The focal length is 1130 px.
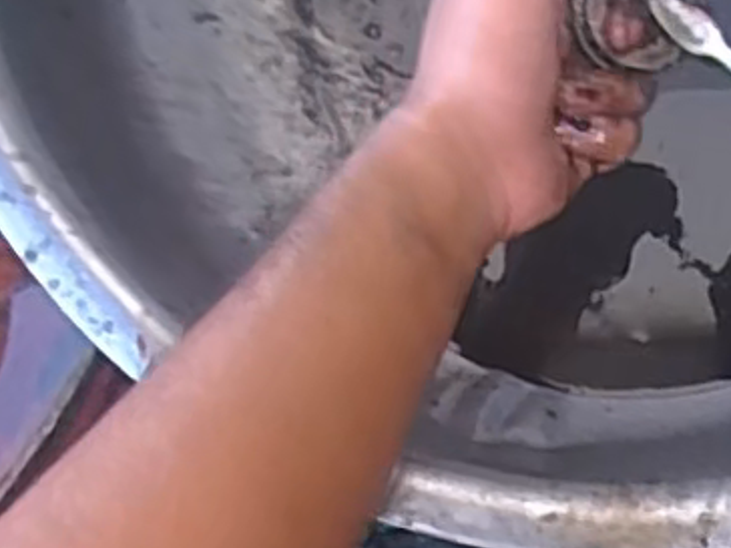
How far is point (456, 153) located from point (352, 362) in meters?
0.082

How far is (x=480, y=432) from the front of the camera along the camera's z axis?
476 mm

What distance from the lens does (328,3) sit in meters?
0.587

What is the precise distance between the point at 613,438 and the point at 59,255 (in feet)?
0.751

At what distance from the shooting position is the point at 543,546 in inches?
14.56

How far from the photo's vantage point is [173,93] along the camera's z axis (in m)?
0.559

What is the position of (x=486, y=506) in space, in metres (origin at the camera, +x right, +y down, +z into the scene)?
(0.041, 0.079, 0.377)

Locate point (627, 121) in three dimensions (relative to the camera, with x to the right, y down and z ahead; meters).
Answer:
(0.103, -0.060, 0.438)

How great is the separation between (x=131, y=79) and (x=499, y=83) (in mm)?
212

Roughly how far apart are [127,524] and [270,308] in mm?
77

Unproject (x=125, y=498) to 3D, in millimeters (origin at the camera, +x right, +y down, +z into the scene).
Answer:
(-59, 58, 303)

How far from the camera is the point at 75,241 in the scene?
419 millimetres

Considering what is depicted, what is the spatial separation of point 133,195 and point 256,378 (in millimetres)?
167

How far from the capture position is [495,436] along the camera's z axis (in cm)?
47.7

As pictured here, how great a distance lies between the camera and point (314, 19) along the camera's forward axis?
586 mm

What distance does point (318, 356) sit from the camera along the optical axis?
33.9 centimetres

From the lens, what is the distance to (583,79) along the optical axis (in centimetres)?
42.5
